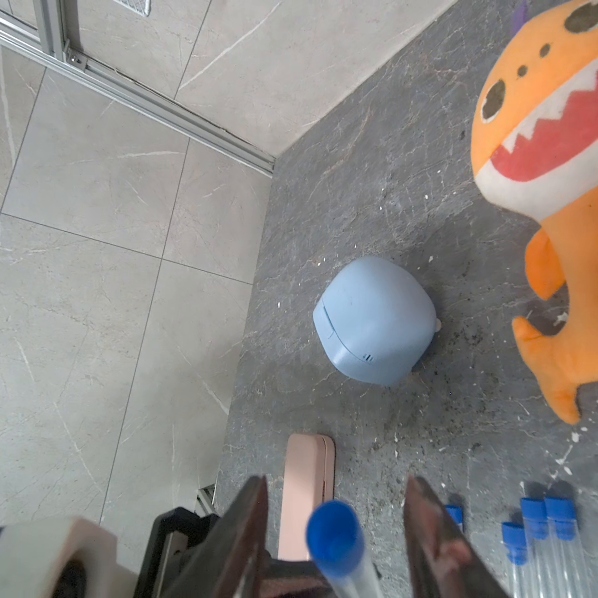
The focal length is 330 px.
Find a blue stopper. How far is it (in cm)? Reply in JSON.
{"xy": [334, 532], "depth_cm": 9.4}
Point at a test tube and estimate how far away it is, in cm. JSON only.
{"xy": [560, 509], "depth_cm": 20.5}
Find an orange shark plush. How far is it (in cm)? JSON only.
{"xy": [593, 156], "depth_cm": 16.9}
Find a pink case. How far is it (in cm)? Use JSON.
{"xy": [311, 451], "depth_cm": 39.0}
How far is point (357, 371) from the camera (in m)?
0.283
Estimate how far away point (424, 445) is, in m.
0.304
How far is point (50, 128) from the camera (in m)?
0.604
